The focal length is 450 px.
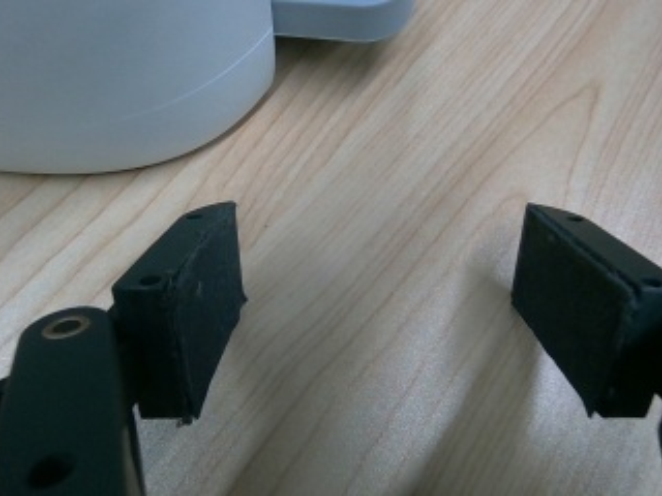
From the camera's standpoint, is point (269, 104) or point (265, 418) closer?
point (265, 418)

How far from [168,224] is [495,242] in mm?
82

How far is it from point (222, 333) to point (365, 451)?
0.038 metres

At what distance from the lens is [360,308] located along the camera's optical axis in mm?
104

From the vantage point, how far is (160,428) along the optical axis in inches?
3.68

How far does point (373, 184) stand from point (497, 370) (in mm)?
55

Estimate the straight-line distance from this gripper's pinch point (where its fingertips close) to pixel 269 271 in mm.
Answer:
26

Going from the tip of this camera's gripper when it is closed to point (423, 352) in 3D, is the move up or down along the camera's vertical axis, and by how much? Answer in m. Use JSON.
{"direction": "down", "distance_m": 0.028}

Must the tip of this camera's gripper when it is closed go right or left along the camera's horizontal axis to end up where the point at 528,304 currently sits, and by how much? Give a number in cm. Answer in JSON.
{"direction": "right", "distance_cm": 3.2}

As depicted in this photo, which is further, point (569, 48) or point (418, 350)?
point (569, 48)

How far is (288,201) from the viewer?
11.7cm

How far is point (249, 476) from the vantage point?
0.090 meters

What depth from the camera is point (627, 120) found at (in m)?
0.127

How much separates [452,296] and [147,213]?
79 millimetres

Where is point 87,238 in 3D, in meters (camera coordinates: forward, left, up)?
(0.114, 0.060, 0.002)

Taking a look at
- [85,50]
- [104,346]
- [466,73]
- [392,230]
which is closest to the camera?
[104,346]

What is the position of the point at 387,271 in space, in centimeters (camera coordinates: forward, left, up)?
(10.8, -1.4, -0.6)

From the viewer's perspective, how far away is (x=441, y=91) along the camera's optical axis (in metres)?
0.133

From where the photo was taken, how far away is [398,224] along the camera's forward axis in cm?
11.4

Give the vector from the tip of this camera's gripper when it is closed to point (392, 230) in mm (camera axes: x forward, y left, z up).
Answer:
(6, -6, 0)

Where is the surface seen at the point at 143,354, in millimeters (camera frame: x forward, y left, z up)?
(70, 29, -16)

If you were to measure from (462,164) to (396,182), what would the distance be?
0.020 m

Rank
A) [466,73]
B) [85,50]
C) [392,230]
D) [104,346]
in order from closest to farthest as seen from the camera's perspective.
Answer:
[104,346] < [85,50] < [392,230] < [466,73]

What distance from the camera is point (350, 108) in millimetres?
131

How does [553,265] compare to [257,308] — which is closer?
[553,265]

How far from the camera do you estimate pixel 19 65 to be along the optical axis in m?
0.090

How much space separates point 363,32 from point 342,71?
23 mm
